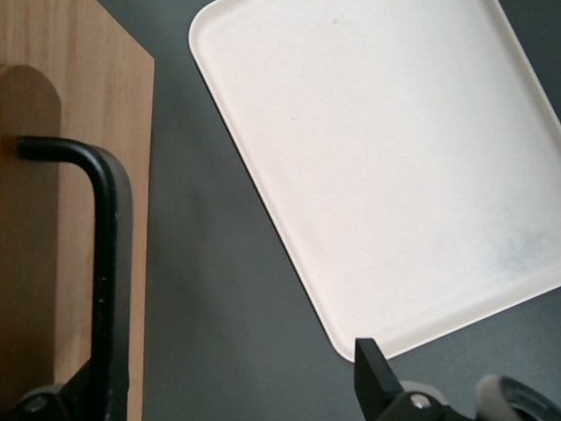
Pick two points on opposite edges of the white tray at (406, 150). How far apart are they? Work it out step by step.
Physical size ~ 27.0 cm
Edge pixels: (264, 201), (532, 72)
Size in pixels = sqrt((532 - 264)**2 + (201 - 72)**2) = 297 px
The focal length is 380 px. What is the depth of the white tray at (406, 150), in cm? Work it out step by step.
Depth = focal length * physical size / size in pixels = 380 * 27.0 / 297 = 34.5 cm
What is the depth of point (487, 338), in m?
0.357
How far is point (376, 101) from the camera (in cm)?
36.0
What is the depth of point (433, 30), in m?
0.352
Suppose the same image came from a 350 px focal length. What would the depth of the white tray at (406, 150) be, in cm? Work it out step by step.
Depth = focal length * physical size / size in pixels = 350 * 27.0 / 297 = 31.8 cm
